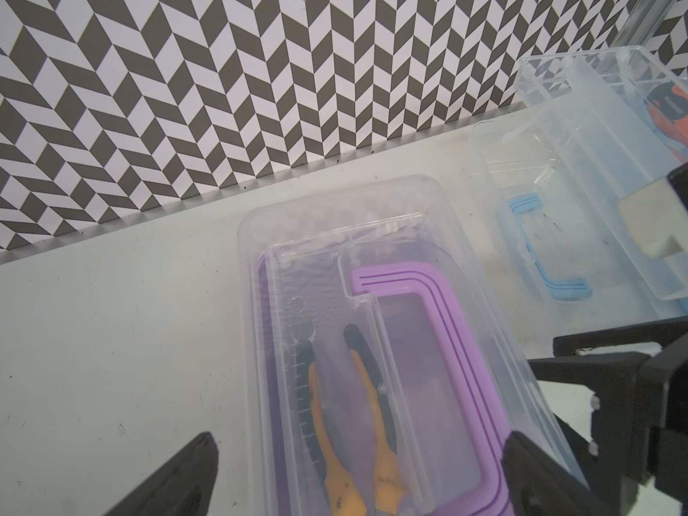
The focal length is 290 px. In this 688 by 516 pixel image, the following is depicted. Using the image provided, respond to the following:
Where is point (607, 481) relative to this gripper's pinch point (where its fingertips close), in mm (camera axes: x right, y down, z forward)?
(117, 38, 31)

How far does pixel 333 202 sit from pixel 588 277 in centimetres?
30.0

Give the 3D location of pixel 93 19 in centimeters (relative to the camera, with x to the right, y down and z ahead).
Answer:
(-21.0, -18.7, 24.5)

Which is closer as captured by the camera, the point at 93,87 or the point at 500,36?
the point at 93,87

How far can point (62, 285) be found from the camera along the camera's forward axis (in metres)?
0.320

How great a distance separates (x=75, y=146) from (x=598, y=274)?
581 mm

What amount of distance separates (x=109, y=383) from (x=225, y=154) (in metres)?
0.272

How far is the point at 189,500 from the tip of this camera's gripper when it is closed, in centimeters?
4.6

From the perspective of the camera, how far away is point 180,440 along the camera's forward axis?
237 millimetres

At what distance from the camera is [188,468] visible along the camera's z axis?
0.080 meters

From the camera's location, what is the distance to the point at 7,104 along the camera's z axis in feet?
0.859

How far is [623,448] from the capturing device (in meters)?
0.120

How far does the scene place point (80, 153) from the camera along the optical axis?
0.314 m

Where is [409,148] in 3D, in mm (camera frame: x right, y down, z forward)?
(97, -151, 435)

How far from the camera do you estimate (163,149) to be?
1.131 ft

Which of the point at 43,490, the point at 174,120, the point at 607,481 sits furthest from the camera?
the point at 174,120

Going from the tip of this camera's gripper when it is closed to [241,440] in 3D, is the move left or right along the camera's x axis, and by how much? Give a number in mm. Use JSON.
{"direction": "left", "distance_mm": 86}

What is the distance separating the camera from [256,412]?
0.802ft

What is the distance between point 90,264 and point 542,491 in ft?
1.452

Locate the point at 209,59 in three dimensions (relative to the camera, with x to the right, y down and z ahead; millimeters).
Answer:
(-137, -190, 299)

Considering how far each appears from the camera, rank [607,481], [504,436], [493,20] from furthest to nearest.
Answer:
1. [493,20]
2. [504,436]
3. [607,481]

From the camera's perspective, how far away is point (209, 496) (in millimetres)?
89

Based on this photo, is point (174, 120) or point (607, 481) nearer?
point (607, 481)

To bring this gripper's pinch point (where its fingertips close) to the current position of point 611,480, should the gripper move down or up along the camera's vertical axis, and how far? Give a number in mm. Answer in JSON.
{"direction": "down", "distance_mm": 37}

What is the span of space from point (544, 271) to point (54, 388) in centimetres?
50.1

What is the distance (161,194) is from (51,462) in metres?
0.284

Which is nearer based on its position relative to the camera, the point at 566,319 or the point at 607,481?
the point at 607,481
